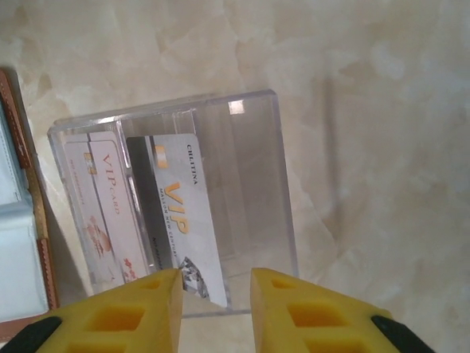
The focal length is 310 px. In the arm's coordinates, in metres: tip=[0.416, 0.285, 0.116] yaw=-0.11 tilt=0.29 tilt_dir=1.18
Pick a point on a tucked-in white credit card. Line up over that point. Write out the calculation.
Tucked-in white credit card: pixel (171, 185)
Where the gripper would land: (207, 224)
Error right in the picture ≈ -0.016 m
Error up in the picture ≈ 0.015 m
Picture right, in the arm's axes = (cos(yaw), sin(yaw)) = (cos(-0.11), sin(-0.11)) = (0.994, -0.110)
Picture up, in the arm's axes = (-sin(yaw), cos(yaw)) = (0.110, 0.994)
Move = error right · picture right + error up · picture up = -0.016 · (0.994, -0.110) + 0.015 · (0.110, 0.994) = (-0.014, 0.017) m
Target = tip + move = (0.416, 0.285) + (-0.014, 0.017) = (0.402, 0.302) m
Length of the move = √((-0.014)² + 0.017²) = 0.022 m
Lined up already (within 0.02 m)? 0.022 ≥ 0.02, so no
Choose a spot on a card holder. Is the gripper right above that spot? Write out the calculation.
Card holder: pixel (6, 288)
Where the gripper would land: (207, 224)
Error right in the picture ≈ -0.117 m
Error up in the picture ≈ -0.053 m
Picture right, in the arm's axes = (cos(yaw), sin(yaw)) = (cos(-0.11), sin(-0.11)) = (0.994, -0.110)
Picture up, in the arm's axes = (-sin(yaw), cos(yaw)) = (0.110, 0.994)
Move = error right · picture right + error up · picture up = -0.117 · (0.994, -0.110) + (-0.053) · (0.110, 0.994) = (-0.122, -0.040) m
Target = tip + move = (0.416, 0.285) + (-0.122, -0.040) = (0.294, 0.245) m
Length of the move = √((-0.122)² + (-0.040)²) = 0.128 m
Lined up (within 0.02 m)? 0.128 ≥ 0.02, so no
